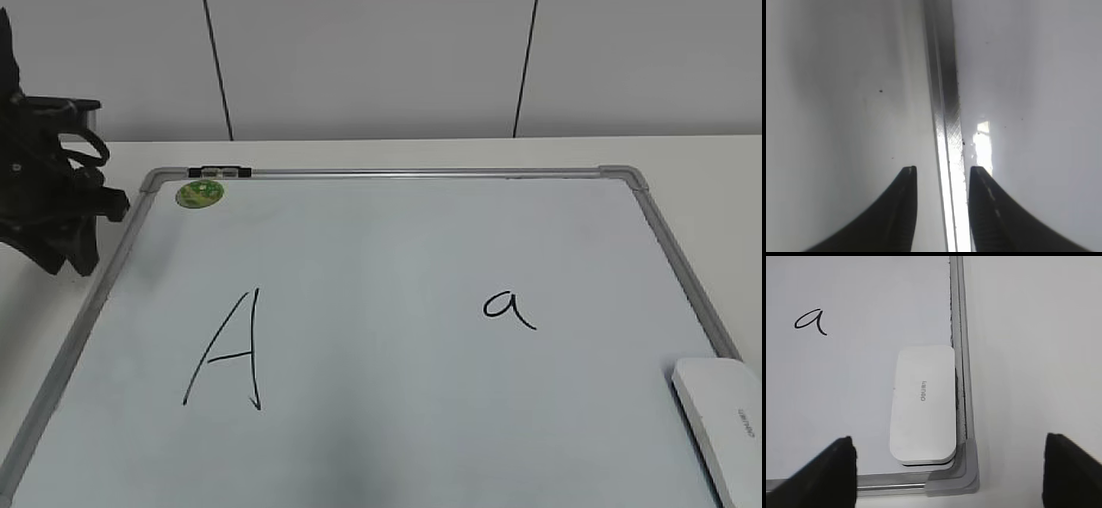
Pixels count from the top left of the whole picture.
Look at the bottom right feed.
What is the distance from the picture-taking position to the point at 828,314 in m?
0.475

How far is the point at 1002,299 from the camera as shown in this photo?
1.518 ft

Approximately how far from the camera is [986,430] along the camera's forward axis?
0.354m

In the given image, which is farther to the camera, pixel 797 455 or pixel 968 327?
pixel 968 327

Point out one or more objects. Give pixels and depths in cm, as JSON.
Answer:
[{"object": "board", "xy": [862, 383], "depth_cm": 40.2}, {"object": "eraser", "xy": [923, 402], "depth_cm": 35.2}]

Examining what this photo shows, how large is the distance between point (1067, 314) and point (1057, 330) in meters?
0.029

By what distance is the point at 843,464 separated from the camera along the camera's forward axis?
107mm

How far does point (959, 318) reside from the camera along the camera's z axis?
0.440 meters

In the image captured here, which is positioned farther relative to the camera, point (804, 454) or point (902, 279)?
point (902, 279)

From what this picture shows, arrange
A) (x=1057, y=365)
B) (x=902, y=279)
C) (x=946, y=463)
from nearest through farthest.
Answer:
1. (x=946, y=463)
2. (x=1057, y=365)
3. (x=902, y=279)

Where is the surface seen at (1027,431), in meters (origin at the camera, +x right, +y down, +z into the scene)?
(0.092, 0.049, 0.349)

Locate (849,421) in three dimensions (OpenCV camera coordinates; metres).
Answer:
(-0.087, 0.040, 0.375)

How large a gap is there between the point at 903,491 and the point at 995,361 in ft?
0.574

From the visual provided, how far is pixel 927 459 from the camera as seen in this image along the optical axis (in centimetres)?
30.9

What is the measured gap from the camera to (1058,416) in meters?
0.355

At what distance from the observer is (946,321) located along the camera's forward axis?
1.436ft

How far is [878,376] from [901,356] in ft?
0.121

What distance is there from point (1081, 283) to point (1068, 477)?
0.429 m
